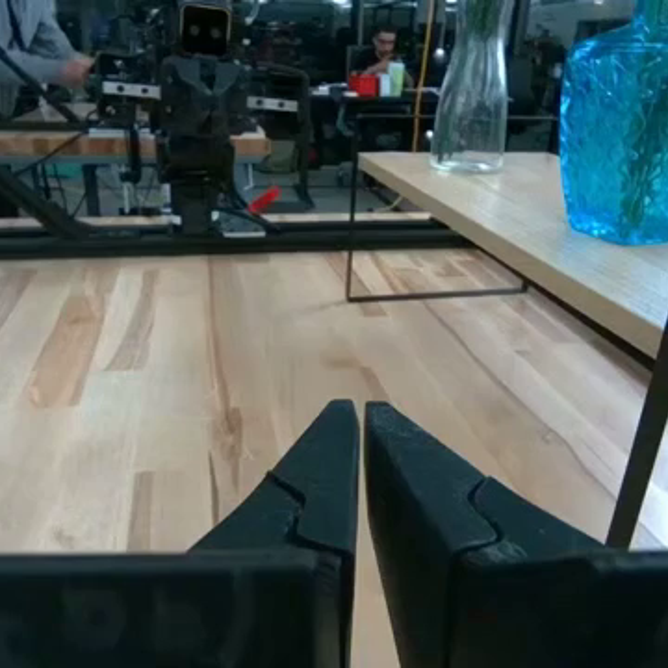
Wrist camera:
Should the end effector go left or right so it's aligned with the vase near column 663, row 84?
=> right
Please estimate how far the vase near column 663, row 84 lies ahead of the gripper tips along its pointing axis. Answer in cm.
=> 19.3
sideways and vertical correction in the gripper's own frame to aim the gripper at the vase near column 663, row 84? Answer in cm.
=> right: 14.5, then up: 6.4
